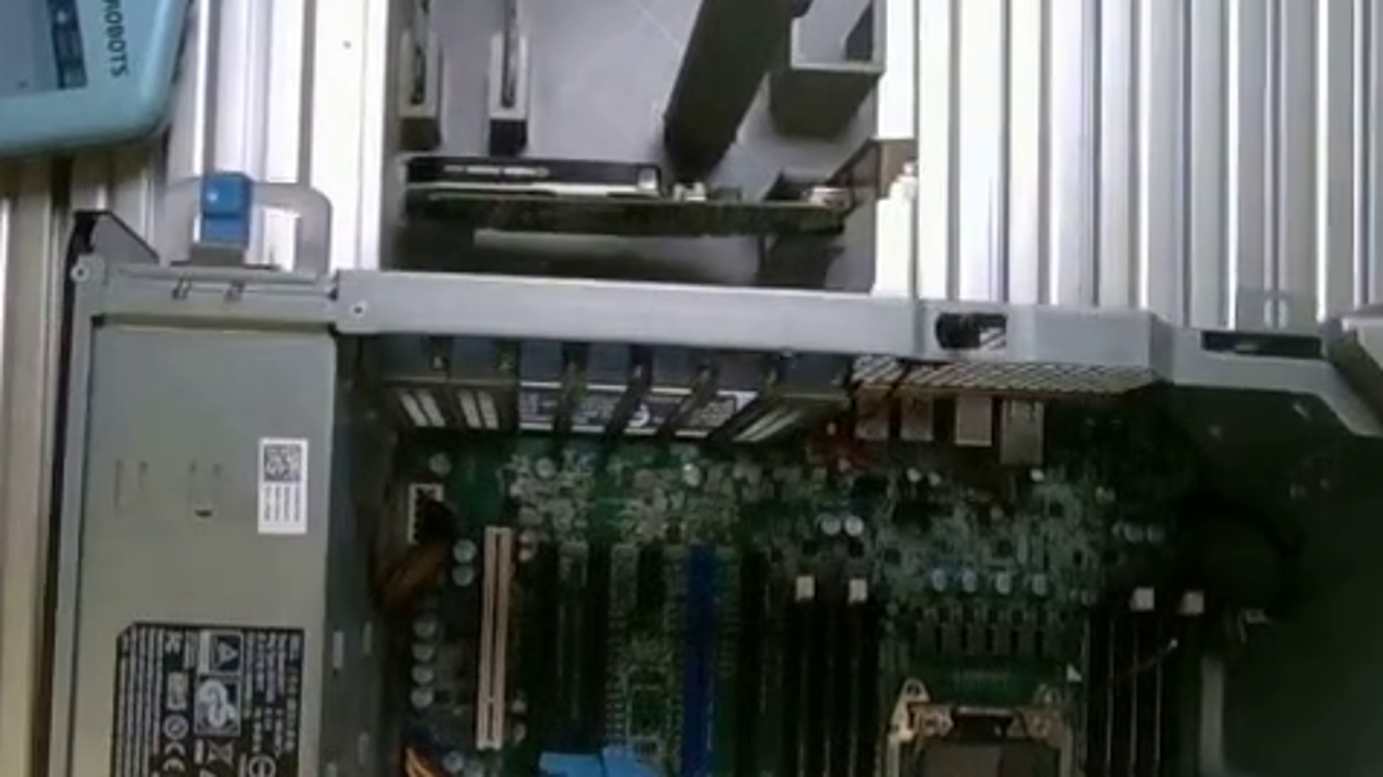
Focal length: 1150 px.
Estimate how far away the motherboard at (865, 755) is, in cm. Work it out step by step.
Real size ≈ 31.7 cm
Edge pixels: (406, 743), (1191, 765)
Apparent size = √((1191 − 406)² + (765 − 743)²) = 785 px
Depth = focal length × real size / apparent size = 1150 × 31.7 / 785 = 46.4 cm
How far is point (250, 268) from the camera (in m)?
0.313
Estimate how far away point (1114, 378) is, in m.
0.342
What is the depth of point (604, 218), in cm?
41.5
